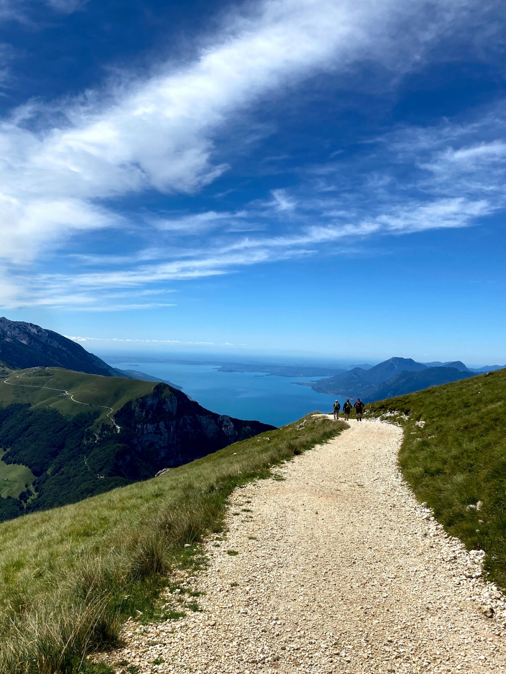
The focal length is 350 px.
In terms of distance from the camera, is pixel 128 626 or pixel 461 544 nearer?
pixel 128 626

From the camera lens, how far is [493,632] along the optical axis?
7201 mm

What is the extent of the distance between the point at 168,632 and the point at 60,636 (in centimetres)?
211

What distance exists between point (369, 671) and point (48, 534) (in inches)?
607

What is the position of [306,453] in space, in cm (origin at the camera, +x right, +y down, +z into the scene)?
(352, 784, 2351)

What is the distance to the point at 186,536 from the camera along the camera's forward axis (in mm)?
11345

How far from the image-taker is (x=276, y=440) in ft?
111

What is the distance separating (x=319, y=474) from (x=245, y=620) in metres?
11.8

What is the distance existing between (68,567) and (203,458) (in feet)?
130

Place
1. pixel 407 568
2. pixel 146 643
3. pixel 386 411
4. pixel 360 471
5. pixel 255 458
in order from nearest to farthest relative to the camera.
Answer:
pixel 146 643 < pixel 407 568 < pixel 360 471 < pixel 255 458 < pixel 386 411

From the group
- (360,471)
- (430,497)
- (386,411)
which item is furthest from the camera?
(386,411)

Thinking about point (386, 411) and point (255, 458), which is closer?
point (255, 458)

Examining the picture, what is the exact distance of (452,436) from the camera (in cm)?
1872

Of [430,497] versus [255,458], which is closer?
[430,497]

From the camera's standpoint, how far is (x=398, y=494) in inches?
602

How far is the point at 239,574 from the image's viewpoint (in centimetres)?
933

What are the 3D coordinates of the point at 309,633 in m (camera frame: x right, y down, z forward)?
(1.13, 6.04, 7.22)

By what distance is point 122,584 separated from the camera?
338 inches

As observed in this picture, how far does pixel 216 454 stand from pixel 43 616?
40.4 meters

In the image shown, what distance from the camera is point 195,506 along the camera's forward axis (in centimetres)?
1367

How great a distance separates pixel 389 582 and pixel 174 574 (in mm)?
5518

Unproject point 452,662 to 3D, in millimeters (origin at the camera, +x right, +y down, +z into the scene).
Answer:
(3610, 5950, 6557)

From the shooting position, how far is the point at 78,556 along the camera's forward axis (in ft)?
37.0
